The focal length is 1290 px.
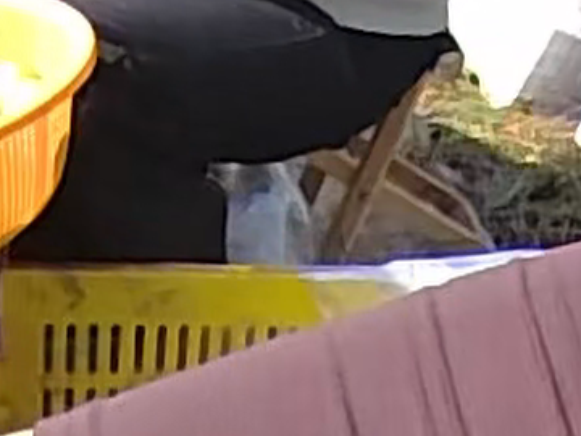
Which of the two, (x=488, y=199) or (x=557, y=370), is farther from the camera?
(x=488, y=199)

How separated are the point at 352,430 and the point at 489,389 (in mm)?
37

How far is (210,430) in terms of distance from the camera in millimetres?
338

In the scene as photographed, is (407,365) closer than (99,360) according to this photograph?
Yes

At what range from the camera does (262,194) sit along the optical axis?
112.6 centimetres

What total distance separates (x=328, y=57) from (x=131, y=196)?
0.242 metres

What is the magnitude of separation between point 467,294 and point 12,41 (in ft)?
1.652

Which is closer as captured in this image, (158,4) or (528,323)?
(528,323)

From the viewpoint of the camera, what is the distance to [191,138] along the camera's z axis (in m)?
0.914

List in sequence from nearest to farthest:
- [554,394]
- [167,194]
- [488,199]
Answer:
[554,394]
[167,194]
[488,199]

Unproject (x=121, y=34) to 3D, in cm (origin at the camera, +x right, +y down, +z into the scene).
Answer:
(-11.6, -12.6, 88.7)

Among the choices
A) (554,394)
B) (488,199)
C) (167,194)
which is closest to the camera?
(554,394)

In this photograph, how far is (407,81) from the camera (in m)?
1.151

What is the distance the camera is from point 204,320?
95.7 centimetres

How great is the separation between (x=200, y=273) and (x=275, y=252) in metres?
0.221

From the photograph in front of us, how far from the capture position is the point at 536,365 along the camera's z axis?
334mm

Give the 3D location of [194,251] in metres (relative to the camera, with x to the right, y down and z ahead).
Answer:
(-0.072, 0.025, 0.973)

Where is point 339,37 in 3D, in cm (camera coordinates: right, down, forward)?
(4.1, -15.1, 107.3)

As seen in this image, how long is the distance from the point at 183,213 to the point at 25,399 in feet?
0.600

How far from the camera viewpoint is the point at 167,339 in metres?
0.974

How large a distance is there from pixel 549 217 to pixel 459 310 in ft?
4.073

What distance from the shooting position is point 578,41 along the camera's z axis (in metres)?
1.954

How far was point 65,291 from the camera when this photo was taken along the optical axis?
928 millimetres
